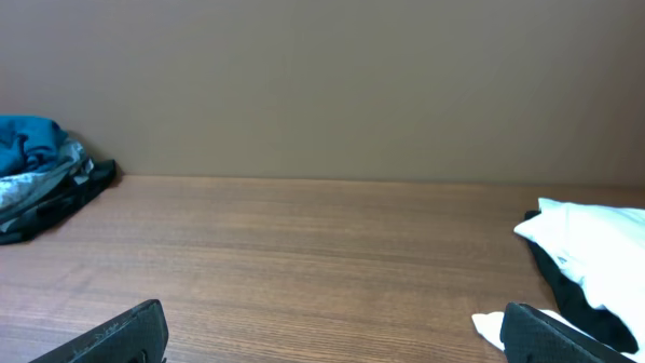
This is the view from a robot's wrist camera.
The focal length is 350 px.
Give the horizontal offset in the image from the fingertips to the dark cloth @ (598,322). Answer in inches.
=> right 8.9 inches
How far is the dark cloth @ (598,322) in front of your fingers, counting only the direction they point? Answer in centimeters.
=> 16.0 centimeters
